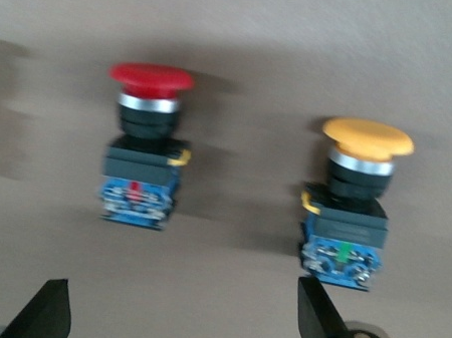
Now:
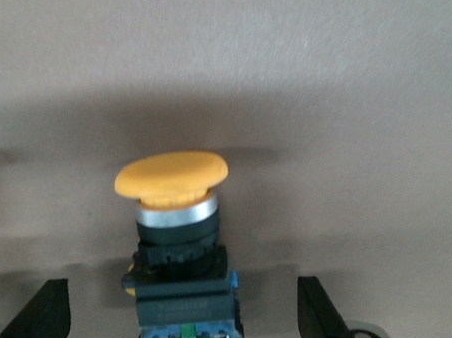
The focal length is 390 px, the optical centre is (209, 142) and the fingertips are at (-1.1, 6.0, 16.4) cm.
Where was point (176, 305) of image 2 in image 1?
[345, 227]
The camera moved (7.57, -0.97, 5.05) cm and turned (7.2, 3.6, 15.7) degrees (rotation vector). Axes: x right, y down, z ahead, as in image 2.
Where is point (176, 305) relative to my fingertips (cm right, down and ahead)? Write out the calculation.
Match in image 1: (345, 227)
Lens distortion: small
Corrected for the turn = (345, 227) rotated by (-7.2, -3.6, -15.7) degrees = (346, 239)
Disparity in x = 346 - 176 = 170 px
Pixels from centre = 346 - 209 = 137 px
Depth = (focal length * move right - pixels from centre * move ahead) / disparity = (390 * 7.57 - 137 * 5.05) / 170 = (2952.3 - 691.85) / 170 = 2260.45 / 170 = 13.3 cm
Right of the camera = (x - centre x) * depth / focal length = (176 - 209) * 13.3 / 390 = -1.1 cm
Down from the camera = (y - centre y) * depth / focal length = (305 - 142) * 13.3 / 390 = 5.6 cm
From the fingertips = (right, down, depth) - fingertips = (-1.1, 5.6, 13.3) - (-1.1, 6.0, 16.4) = (0.0, -0.4, -3.1) cm
Between the fingers? maybe
